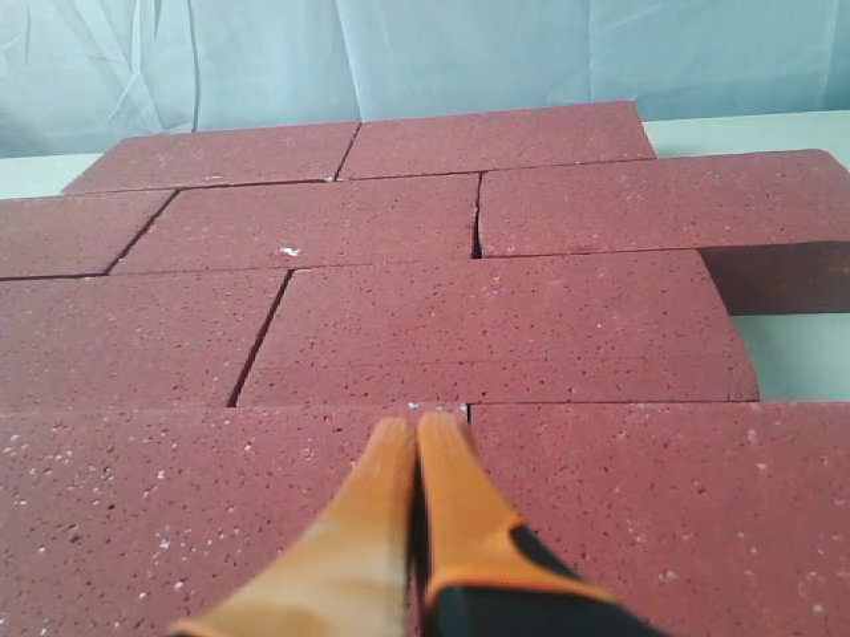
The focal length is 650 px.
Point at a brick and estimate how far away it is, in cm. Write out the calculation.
Pixel: (586, 133)
Opposite edges: (350, 150), (642, 129)
Apparent size = √((642 - 350)² + (150 - 129)²) = 293 px
Real size ≈ 23.2 cm
Depth = focal length × real size / apparent size = 650 × 23.2 / 293 = 51.5 cm
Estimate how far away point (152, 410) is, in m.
0.312
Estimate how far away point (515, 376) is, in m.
0.304
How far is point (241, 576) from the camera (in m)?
0.237
